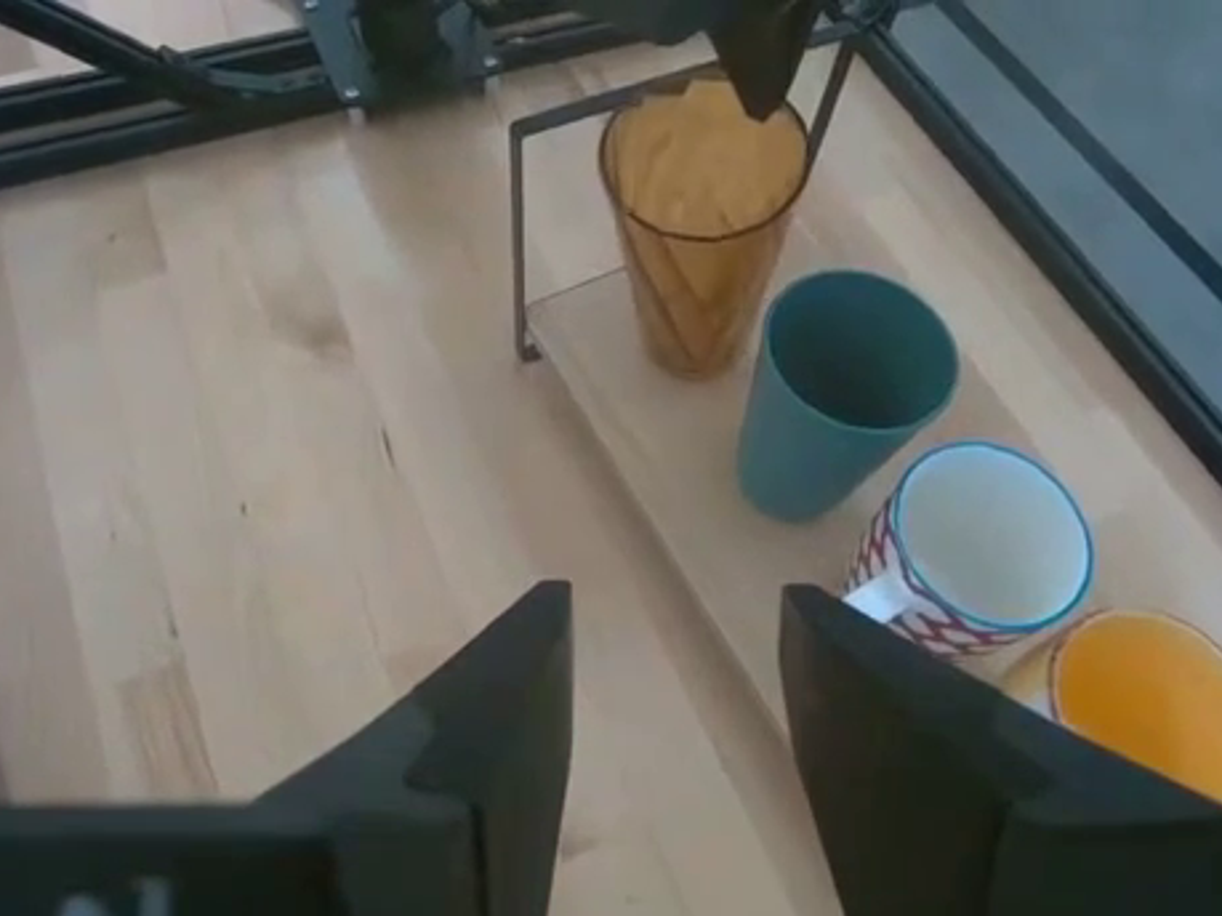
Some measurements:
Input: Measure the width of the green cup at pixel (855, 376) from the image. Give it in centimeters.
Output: It measures about 8.1 cm.
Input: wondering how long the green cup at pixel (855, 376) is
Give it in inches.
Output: It's 4.7 in long.
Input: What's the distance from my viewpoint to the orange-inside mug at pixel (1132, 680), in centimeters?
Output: The orange-inside mug at pixel (1132, 680) sits about 37.0 cm away.
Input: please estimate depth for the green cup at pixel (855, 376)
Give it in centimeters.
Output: Roughly 42.2 cm.
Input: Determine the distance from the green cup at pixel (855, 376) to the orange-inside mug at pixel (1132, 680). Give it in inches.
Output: approx 7.1 in
